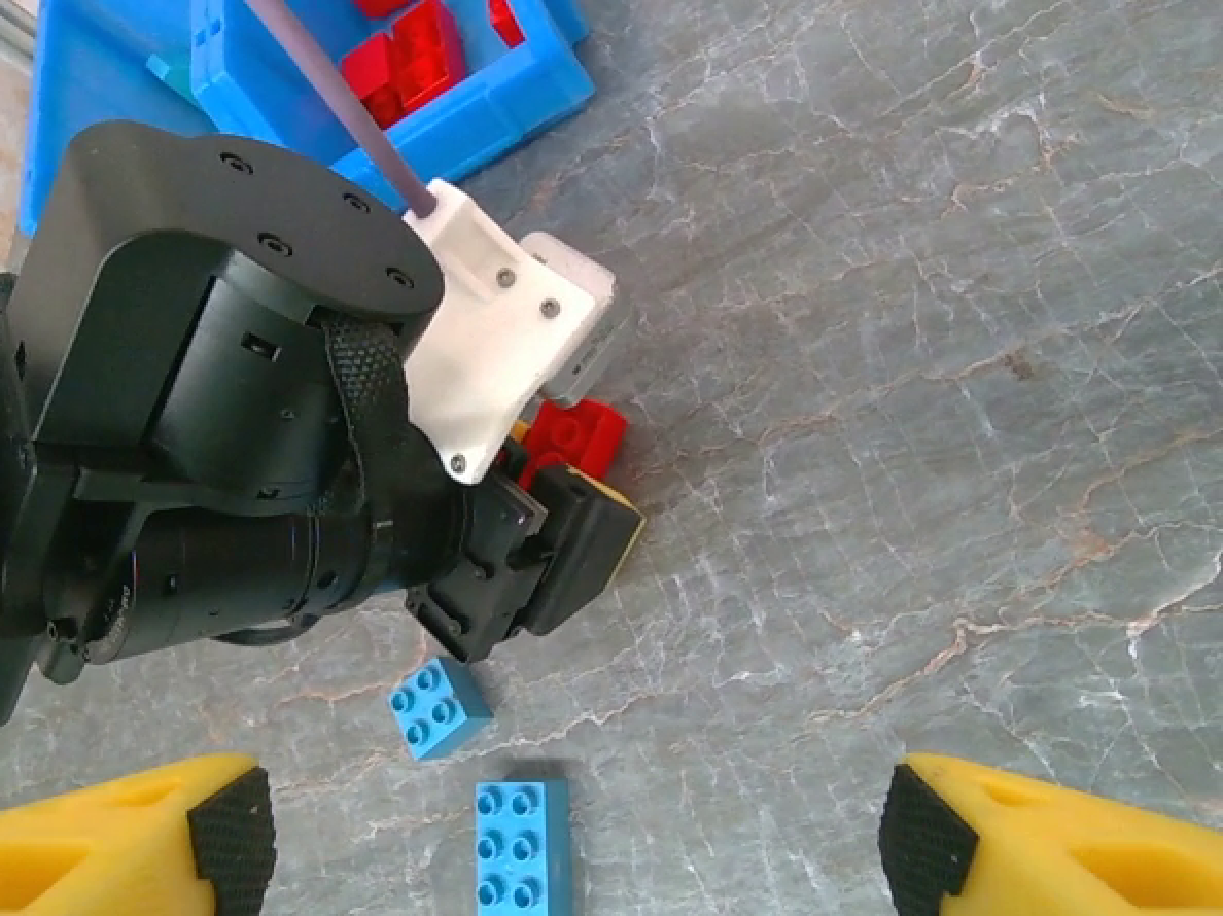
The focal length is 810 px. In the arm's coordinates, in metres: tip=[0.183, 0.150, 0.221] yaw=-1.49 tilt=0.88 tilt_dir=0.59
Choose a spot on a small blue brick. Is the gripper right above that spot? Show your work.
Small blue brick: at (526, 863)
Where the gripper would land: (893, 746)
Offset right in the image ≈ -0.132 m
Offset up in the image ≈ -0.043 m
Image right, in the arm's axes = (cos(yaw), sin(yaw)) = (cos(-1.49), sin(-1.49)) = (0.081, -0.997)
Image up, in the arm's axes = (-sin(yaw), cos(yaw)) = (0.997, 0.081)
Move = offset right * image right + offset up * image up = -0.132 * (0.081, -0.997) + (-0.043) * (0.997, 0.081) = (-0.054, 0.128) m
Goal = tip + move = (0.183, 0.150) + (-0.054, 0.128) = (0.129, 0.278) m
Distance to move = sqrt((-0.054)^2 + 0.128^2) = 0.139 m
Lined up (within 0.02 m)? 0.139 >= 0.02, so no
